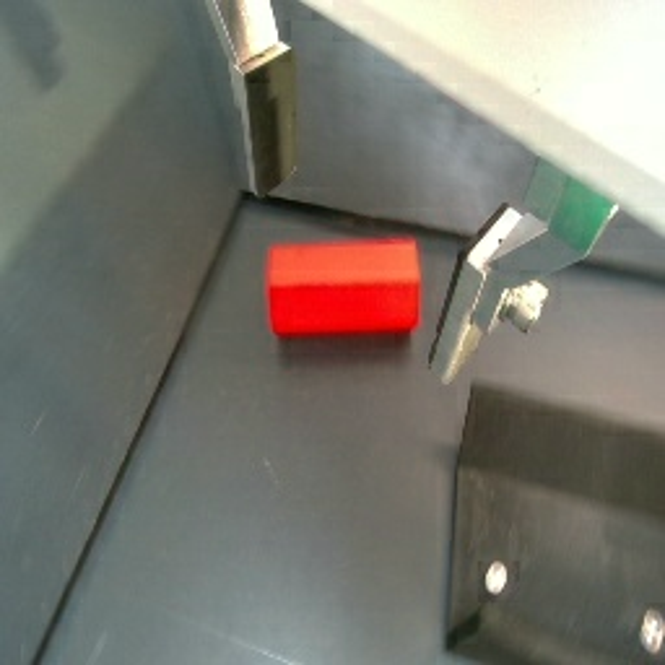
pixel x=385, y=63 camera range	32cm
pixel x=183, y=351 vs pixel x=338, y=583 farther	pixel x=183, y=351
dist pixel x=53, y=390 to pixel x=385, y=63	29cm
